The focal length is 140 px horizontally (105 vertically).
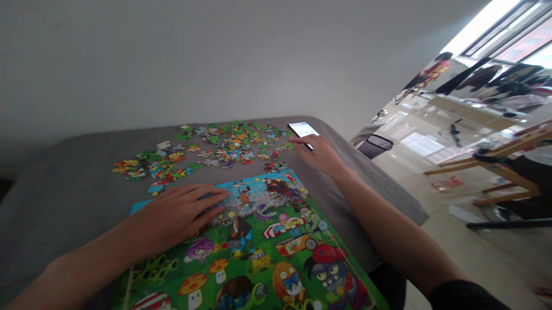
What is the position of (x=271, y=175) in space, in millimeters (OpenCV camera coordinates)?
(-19, 60, 313)

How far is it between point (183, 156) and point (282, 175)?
0.225m

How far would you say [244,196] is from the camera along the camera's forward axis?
0.268 metres

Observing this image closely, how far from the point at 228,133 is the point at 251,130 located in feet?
0.218

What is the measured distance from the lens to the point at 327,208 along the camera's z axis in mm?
278

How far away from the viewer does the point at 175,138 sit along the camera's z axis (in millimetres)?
331

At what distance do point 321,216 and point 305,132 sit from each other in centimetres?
30.5

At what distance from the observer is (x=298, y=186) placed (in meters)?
0.304

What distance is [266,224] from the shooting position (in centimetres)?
23.6

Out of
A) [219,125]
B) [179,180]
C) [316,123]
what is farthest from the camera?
[316,123]

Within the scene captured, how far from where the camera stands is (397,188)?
0.337 metres

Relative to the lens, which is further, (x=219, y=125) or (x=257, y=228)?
(x=219, y=125)

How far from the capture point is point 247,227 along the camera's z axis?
228 mm

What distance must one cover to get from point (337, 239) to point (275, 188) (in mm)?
157

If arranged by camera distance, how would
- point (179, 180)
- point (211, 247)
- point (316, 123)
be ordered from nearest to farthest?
1. point (211, 247)
2. point (179, 180)
3. point (316, 123)

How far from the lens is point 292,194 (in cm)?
28.8

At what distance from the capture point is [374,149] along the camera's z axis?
119.6cm

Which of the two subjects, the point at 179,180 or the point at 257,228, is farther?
the point at 179,180

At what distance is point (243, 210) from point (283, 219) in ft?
0.242

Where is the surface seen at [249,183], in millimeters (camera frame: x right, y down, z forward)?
(-64, 77, 291)

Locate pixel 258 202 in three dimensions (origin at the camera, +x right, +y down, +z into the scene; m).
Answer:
(-0.041, 0.118, 0.264)

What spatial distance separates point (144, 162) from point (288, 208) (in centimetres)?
30.9

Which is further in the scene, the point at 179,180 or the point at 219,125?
the point at 219,125
